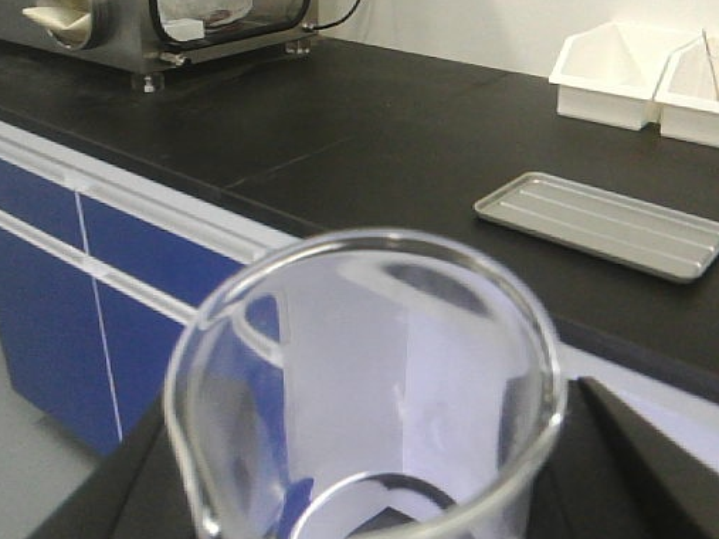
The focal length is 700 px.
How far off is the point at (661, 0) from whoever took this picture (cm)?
116 centimetres, roughly.
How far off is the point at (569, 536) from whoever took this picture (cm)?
8 centimetres, roughly.
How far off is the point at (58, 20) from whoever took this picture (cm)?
114 centimetres, roughly.
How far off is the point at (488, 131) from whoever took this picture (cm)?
104 centimetres, roughly.
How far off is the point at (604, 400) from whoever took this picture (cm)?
10 centimetres, roughly.
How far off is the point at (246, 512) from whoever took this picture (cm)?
10 centimetres, roughly.
